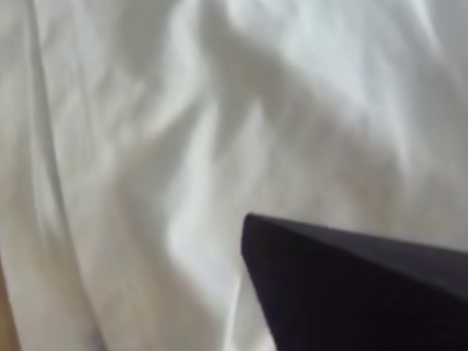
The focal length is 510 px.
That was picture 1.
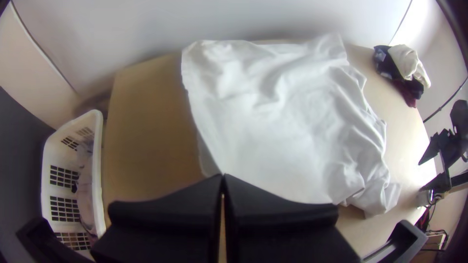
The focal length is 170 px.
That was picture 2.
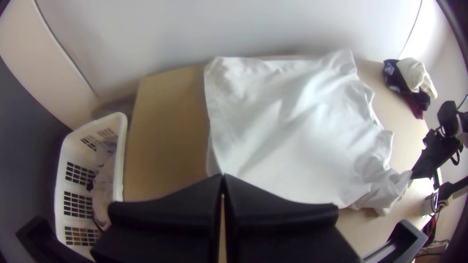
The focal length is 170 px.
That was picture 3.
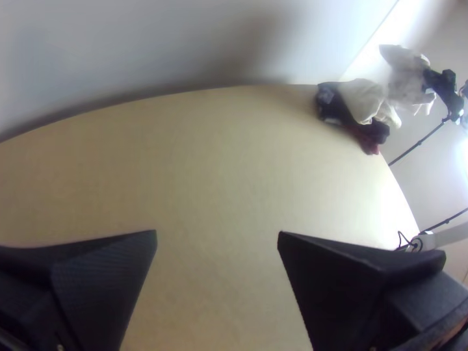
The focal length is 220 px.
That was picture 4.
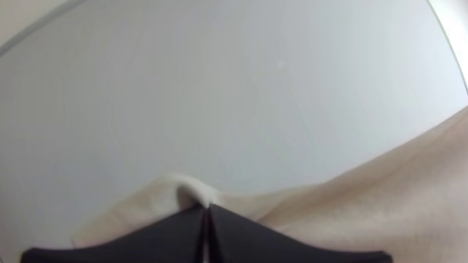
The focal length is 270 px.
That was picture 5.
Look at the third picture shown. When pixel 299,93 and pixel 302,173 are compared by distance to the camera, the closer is pixel 302,173.
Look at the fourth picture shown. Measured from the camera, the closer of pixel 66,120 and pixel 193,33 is pixel 66,120.
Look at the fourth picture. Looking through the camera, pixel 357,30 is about 0.749 m away.
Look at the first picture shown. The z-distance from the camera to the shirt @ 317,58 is 0.334 m.
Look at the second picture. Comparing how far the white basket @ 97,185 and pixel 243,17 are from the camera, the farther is pixel 243,17.
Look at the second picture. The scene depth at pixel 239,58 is 0.431 m.
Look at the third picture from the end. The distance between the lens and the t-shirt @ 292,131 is 0.369 m.
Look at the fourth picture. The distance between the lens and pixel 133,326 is 0.270 m.
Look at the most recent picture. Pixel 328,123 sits 0.718 m from the camera.
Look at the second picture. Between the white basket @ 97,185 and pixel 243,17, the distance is 0.678 m.
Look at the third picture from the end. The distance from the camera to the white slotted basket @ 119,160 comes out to 0.373 m.
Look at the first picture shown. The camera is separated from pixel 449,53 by 0.380 m.
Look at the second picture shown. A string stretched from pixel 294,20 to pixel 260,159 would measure 0.577 m.
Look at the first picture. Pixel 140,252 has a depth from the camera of 0.276 m.
